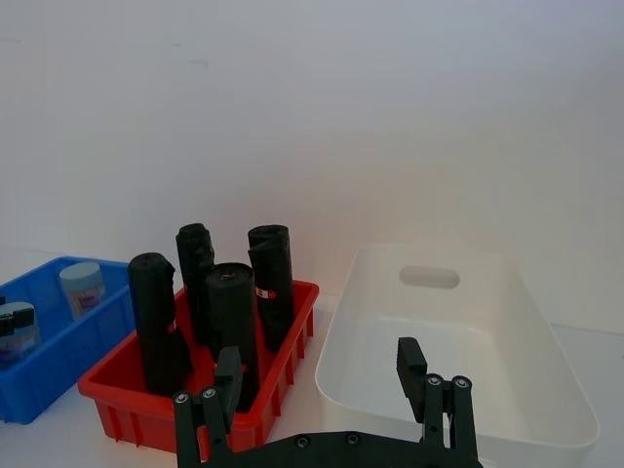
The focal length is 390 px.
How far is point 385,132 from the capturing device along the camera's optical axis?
0.510 m

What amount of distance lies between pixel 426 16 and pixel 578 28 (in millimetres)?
161

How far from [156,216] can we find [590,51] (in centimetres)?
65.1

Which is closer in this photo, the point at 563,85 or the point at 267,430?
the point at 267,430

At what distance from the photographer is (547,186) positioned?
1.567 ft

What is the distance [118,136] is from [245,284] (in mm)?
437

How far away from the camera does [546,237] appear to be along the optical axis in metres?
0.501

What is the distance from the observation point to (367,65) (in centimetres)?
48.6

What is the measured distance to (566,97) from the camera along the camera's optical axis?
1.432 ft

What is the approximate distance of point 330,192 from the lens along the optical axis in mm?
566

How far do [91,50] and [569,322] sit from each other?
0.810 meters

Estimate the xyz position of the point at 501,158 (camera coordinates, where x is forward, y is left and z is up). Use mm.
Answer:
(481, -241, 96)

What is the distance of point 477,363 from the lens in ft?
1.534

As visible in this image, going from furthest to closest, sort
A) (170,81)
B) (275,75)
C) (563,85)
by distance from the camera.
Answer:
(170,81) > (275,75) > (563,85)

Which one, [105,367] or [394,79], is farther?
[394,79]

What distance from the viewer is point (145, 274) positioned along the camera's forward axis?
35.5cm

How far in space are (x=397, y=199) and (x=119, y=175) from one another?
467mm

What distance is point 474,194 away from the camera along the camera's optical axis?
0.507m

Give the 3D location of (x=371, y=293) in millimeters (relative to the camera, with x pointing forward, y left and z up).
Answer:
(547, -87, -85)

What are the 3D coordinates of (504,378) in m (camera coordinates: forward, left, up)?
(0.435, -0.222, -0.165)

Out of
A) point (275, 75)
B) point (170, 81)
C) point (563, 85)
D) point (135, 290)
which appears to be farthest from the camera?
point (170, 81)

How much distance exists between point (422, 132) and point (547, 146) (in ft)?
0.487
